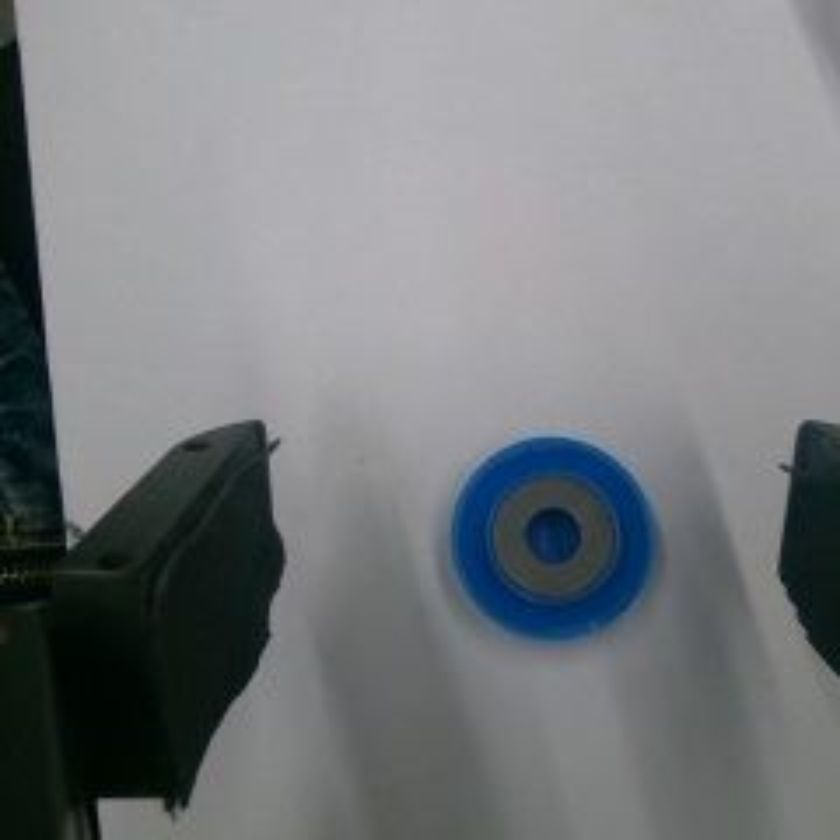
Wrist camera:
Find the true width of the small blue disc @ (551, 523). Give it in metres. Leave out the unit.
0.029

